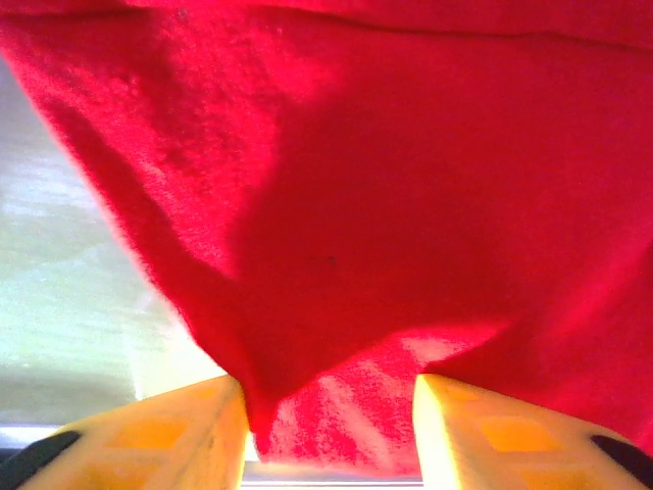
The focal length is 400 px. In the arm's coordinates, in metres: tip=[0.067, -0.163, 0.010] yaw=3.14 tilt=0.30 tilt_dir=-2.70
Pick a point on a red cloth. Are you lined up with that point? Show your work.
Red cloth: pixel (372, 193)
Going straight down, the gripper lands at: (331, 370)
Gap right in the image: about 0.006 m
Gap up in the image: about 0.044 m
Image right, in the arm's axes = (cos(yaw), sin(yaw)) = (cos(3.14), sin(3.14)) = (-1.000, 0.002)
Image up, in the arm's axes = (-sin(yaw), cos(yaw)) = (-0.002, -1.000)
Move = gap right * image right + gap up * image up = 0.006 * (-1.000, 0.002) + 0.044 * (-0.002, -1.000) = (-0.006, -0.044) m
New position = tip + move = (0.067, -0.163) + (-0.006, -0.044) = (0.061, -0.207) m
Length of the move = sqrt((-0.006)^2 + (-0.044)^2) = 0.044 m
Lined up (within 0.02 m)? 0.044 >= 0.02, so no
